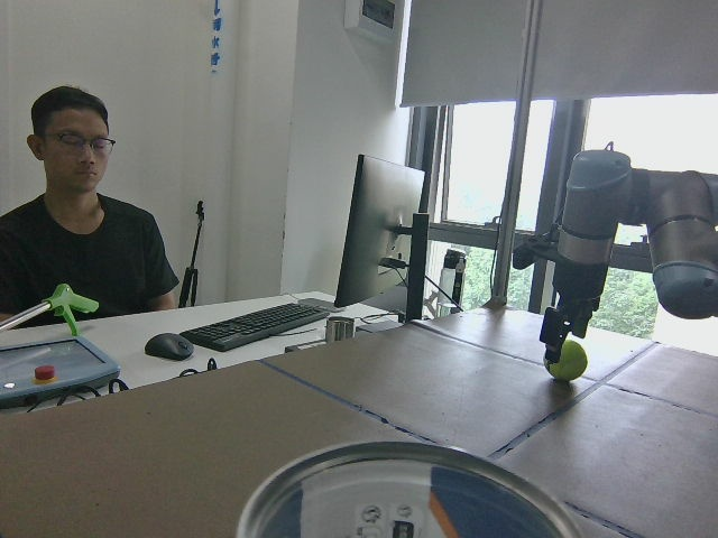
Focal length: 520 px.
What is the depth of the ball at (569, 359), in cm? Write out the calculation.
True size ≈ 6.6 cm
Endpoints: (552, 376), (583, 348)
Apparent size = sqrt((583 - 552)^2 + (376 - 348)^2) = 42 px
Depth = focal length * true size / apparent size = 520 * 6.6 / 42 = 81.7 cm
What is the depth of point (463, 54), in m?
2.642
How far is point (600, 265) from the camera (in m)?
0.718
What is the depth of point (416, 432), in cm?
62.9
